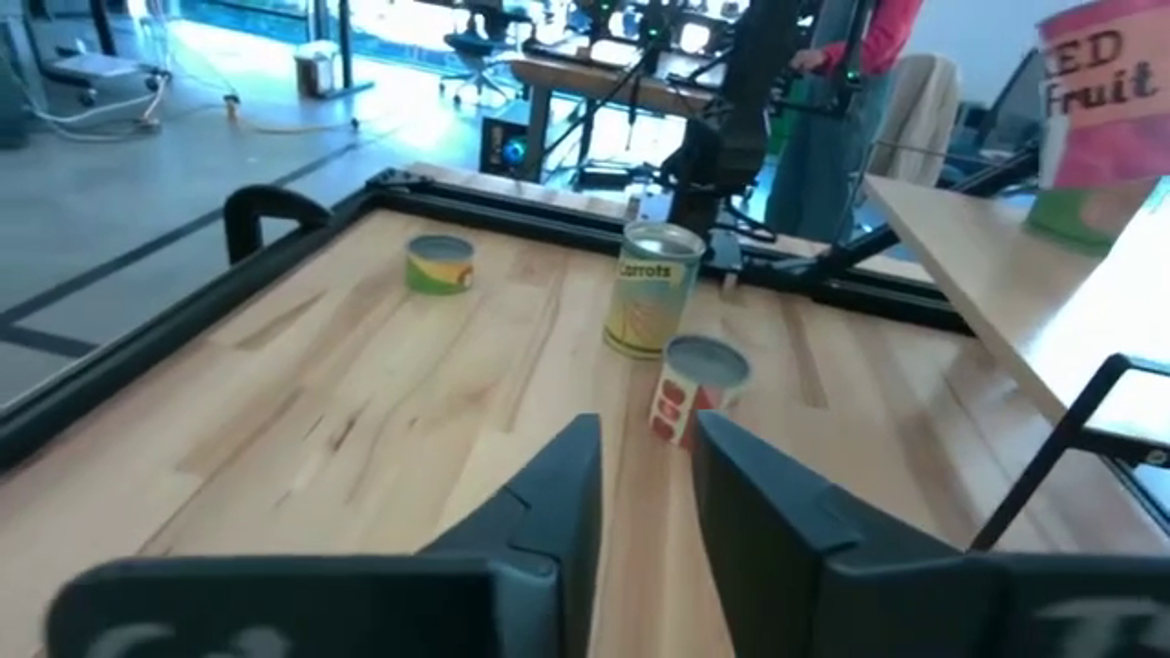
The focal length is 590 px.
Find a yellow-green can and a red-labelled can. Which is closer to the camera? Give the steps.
Yellow-green can: pixel (664, 249), depth ≈ 46.6 cm
Red-labelled can: pixel (704, 375), depth ≈ 40.3 cm
Depths: 40.3 < 46.6
Closer: red-labelled can
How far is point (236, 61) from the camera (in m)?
4.322
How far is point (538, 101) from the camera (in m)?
1.871
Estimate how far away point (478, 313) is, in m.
0.525
